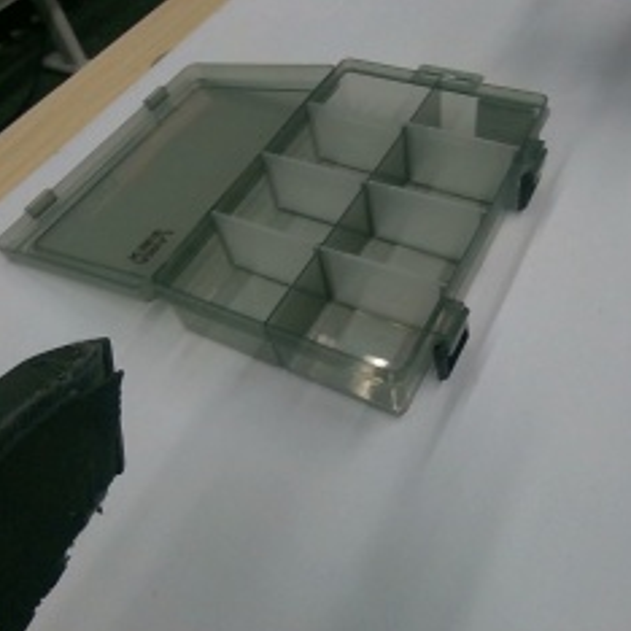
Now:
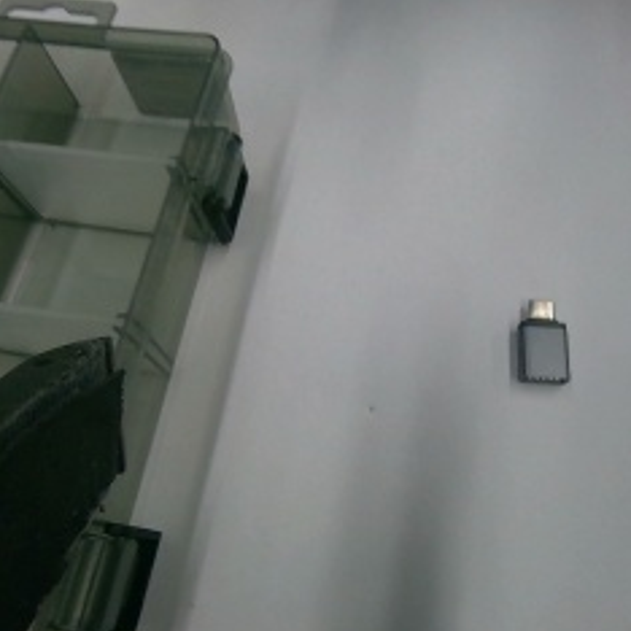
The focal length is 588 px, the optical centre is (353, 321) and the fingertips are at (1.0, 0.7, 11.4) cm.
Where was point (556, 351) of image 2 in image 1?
out of view
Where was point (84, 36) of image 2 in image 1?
[464, 88]
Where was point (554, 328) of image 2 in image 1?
out of view
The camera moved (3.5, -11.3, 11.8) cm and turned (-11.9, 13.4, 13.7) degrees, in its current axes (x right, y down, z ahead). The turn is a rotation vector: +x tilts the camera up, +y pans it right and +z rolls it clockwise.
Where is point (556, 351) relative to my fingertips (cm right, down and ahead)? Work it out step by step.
Same point in image 1: out of view, so can't triangulate
Depth ≈ 17.8 cm
Right of the camera = (x − centre x) × depth ÷ focal length = (556 − 353) × 17.8 ÷ 588 = 6.1 cm
Down from the camera = (y − centre y) × depth ÷ focal length = (351 − 321) × 17.8 ÷ 588 = 0.9 cm
From the fingertips = (right, down, depth) − fingertips = (6.1, 0.9, 17.8) − (1.0, 0.7, 11.4) = (5.1, 0.2, 6.4) cm
Between the fingers? no
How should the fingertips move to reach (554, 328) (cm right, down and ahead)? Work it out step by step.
Same point in image 1: out of view, so can't triangulate
Depth ≈ 17.9 cm
Right of the camera = (x − centre x) × depth ÷ focal length = (554 − 353) × 17.9 ÷ 588 = 6.1 cm
Down from the camera = (y − centre y) × depth ÷ focal length = (328 − 321) × 17.9 ÷ 588 = 0.2 cm
From the fingertips = (right, down, depth) − fingertips = (6.1, 0.2, 17.9) − (1.0, 0.7, 11.4) = (5.1, -0.5, 6.5) cm
Between the fingers? no
